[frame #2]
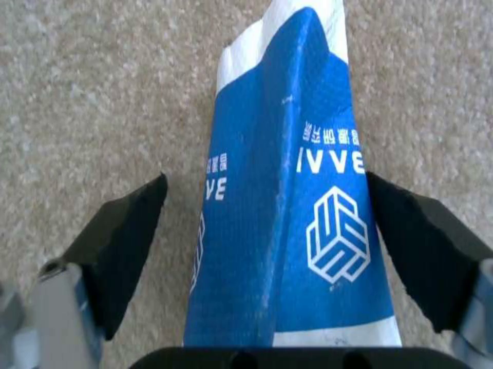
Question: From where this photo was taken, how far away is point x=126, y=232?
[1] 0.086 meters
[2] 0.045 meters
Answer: [1] 0.086 meters

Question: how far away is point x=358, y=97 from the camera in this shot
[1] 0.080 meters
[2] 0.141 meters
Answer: [2] 0.141 meters

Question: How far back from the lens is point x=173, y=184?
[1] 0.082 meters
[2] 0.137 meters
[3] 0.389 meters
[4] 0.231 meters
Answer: [2] 0.137 meters

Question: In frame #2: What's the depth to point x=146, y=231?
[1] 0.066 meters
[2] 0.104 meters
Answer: [2] 0.104 meters

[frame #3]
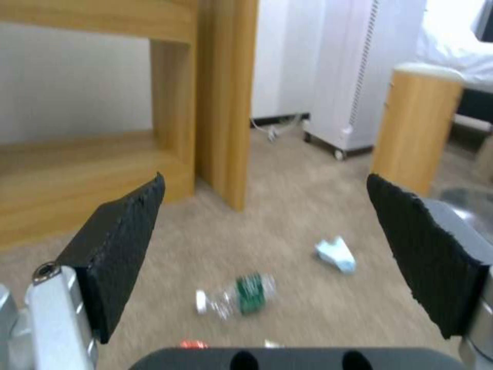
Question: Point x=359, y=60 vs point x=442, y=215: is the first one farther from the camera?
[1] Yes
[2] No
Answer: [1] Yes

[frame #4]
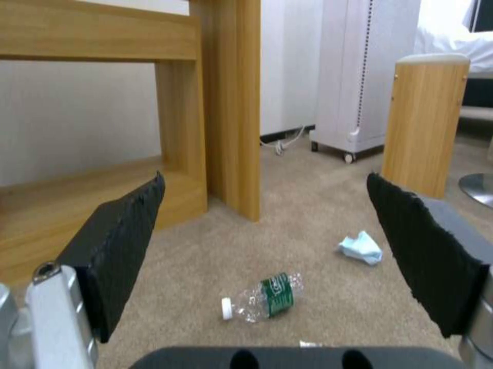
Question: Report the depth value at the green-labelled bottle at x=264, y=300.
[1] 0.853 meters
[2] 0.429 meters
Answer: [2] 0.429 meters

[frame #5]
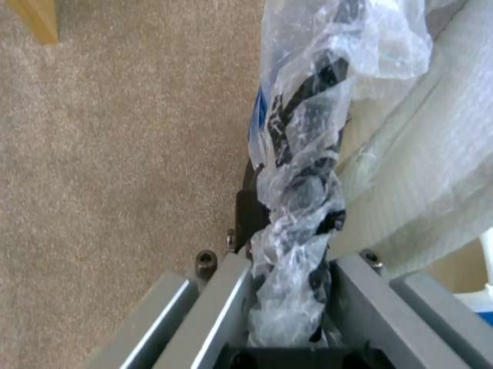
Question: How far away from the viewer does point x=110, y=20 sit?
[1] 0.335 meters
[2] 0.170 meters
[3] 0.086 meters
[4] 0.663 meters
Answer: [1] 0.335 meters

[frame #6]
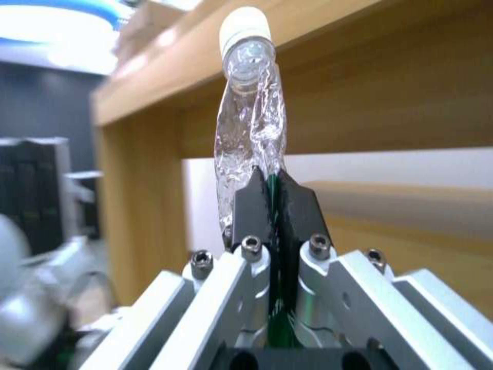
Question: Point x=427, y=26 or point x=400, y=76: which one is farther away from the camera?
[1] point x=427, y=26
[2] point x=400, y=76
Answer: [2] point x=400, y=76

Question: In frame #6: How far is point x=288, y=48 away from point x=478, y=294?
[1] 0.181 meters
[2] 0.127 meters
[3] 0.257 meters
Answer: [3] 0.257 meters

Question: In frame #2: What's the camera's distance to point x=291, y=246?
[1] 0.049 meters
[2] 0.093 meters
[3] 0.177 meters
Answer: [2] 0.093 meters

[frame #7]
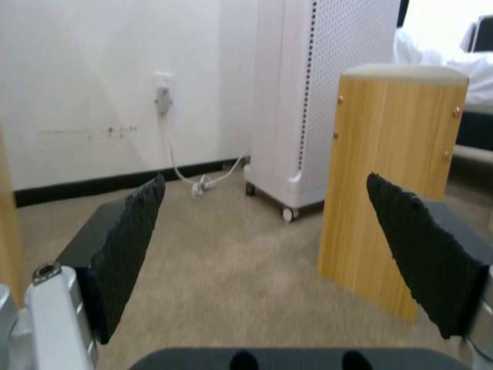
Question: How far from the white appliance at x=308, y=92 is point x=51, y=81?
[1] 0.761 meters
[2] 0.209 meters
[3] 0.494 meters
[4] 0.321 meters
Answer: [1] 0.761 meters

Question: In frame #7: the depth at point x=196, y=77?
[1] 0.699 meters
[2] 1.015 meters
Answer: [2] 1.015 meters

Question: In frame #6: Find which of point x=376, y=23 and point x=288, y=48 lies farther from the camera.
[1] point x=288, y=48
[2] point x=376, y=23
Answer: [1] point x=288, y=48

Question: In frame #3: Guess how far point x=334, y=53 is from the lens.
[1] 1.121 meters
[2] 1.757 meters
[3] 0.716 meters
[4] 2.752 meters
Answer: [1] 1.121 meters

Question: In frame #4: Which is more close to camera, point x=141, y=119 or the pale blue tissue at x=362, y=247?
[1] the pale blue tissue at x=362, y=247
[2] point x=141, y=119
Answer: [1] the pale blue tissue at x=362, y=247

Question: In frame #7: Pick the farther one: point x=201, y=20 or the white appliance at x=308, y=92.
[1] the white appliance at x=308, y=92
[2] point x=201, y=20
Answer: [2] point x=201, y=20

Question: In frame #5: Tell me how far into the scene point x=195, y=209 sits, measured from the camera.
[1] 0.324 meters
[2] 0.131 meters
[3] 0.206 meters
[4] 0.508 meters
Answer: [1] 0.324 meters

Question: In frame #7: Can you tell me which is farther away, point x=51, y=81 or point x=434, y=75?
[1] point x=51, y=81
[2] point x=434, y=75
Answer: [1] point x=51, y=81

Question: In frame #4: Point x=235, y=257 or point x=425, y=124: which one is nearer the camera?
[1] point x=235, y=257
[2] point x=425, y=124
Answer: [1] point x=235, y=257

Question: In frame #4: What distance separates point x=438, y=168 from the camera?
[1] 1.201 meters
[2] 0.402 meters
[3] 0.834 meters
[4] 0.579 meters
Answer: [3] 0.834 meters

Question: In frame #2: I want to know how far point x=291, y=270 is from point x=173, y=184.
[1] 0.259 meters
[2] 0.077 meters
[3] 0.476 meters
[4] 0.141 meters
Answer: [2] 0.077 meters

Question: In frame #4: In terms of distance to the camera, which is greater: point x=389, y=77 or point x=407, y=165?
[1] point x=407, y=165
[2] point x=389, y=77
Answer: [2] point x=389, y=77

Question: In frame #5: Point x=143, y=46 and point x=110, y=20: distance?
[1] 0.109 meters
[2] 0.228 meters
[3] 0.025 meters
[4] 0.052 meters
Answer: [4] 0.052 meters

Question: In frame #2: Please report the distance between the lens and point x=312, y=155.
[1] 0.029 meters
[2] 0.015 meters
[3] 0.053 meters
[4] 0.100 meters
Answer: [4] 0.100 meters

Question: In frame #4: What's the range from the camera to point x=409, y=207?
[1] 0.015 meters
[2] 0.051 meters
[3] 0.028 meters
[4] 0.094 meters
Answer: [4] 0.094 meters

